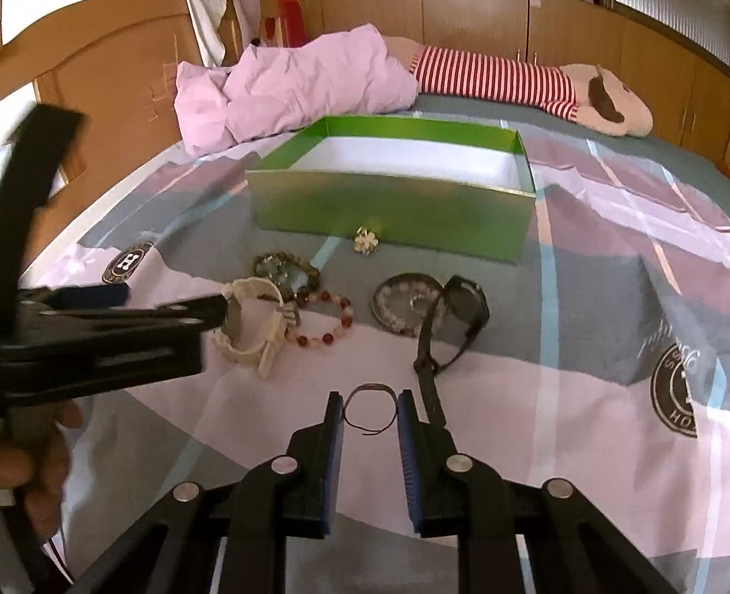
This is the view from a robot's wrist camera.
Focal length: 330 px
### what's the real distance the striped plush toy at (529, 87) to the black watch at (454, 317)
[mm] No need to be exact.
938mm

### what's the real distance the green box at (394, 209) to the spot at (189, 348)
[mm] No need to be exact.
221mm

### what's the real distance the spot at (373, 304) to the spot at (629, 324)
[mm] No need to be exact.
224mm

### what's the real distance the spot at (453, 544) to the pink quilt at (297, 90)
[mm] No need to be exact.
732mm

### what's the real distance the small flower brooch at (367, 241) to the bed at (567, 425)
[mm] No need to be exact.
225mm

